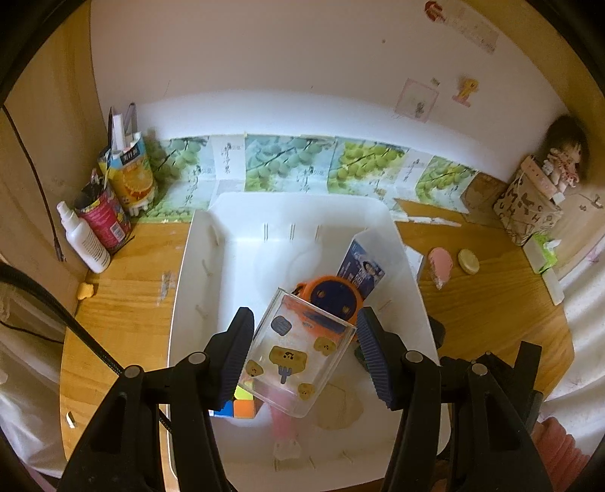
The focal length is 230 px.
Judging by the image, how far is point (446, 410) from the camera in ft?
0.49

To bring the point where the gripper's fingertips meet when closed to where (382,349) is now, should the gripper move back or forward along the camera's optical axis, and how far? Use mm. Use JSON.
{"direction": "back", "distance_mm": 51}

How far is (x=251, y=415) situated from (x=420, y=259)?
1.037 feet

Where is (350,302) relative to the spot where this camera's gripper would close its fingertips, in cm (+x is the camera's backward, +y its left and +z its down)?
(-13.2, -5.5, 2.3)

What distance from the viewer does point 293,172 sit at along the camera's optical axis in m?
0.42

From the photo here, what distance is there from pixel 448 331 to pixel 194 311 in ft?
1.14

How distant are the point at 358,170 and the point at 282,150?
0.507ft

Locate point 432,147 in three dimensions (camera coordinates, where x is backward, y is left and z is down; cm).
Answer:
(-38.0, -25.8, -21.0)

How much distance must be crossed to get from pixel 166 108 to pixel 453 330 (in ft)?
1.89

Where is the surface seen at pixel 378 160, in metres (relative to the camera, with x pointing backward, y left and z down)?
(-0.411, -0.146, -0.179)

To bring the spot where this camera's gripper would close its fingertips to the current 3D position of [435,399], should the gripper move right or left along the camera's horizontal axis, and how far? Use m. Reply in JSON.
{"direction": "right", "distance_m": 0.040}

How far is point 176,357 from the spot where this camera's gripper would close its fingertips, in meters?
0.12

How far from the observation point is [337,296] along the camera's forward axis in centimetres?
26.5

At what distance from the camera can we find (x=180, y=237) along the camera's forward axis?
328 mm

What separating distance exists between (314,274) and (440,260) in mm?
220

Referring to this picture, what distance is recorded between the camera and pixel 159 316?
253 mm

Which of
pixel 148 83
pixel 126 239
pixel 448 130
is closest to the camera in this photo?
pixel 148 83

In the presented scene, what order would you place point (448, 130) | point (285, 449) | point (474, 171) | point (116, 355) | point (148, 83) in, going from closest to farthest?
point (285, 449), point (116, 355), point (148, 83), point (448, 130), point (474, 171)

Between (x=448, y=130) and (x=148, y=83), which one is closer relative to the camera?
(x=148, y=83)

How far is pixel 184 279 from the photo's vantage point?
0.673 feet

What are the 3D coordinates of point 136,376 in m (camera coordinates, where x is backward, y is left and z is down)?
(-0.059, 0.060, 0.044)

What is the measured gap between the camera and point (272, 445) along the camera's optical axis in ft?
0.60

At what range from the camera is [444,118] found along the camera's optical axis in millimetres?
325

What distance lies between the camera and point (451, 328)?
291 millimetres

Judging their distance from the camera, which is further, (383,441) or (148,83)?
(148,83)

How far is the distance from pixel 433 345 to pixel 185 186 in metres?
0.46

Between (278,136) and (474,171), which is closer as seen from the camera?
(278,136)
